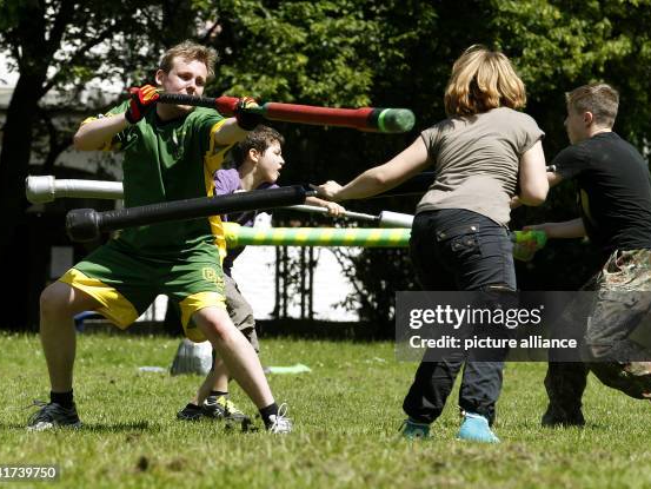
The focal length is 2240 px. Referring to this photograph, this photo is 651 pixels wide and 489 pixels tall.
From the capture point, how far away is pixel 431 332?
12.2 m

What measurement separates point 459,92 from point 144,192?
1730 millimetres

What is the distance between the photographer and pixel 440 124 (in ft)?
34.0

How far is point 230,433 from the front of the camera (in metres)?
10.6

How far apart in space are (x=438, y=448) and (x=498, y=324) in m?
0.97

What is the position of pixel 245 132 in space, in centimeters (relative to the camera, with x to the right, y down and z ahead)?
(-36, -51, 1017)

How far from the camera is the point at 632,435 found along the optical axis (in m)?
11.2

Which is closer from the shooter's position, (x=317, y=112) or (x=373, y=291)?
(x=317, y=112)

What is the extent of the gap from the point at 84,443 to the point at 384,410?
570 centimetres

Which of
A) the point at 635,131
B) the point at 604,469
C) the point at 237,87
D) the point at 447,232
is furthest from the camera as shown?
the point at 635,131

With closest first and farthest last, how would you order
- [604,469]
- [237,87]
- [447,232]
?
[604,469] → [447,232] → [237,87]

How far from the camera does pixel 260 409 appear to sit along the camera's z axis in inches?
421

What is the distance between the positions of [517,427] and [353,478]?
4.93 m

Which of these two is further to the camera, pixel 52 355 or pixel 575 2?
pixel 575 2

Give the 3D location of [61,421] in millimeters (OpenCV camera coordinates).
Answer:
(-1337, 895, 11347)

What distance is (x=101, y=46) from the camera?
35806 millimetres

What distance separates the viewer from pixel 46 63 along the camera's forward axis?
3280 centimetres

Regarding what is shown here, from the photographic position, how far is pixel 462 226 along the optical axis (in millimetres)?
9859

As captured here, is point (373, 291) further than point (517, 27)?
Yes

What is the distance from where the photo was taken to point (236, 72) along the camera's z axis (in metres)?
30.1

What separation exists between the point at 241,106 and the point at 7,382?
9.12 m

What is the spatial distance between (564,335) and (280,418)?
249 centimetres

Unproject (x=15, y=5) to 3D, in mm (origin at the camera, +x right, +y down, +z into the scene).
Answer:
(-4034, -3114, 29155)
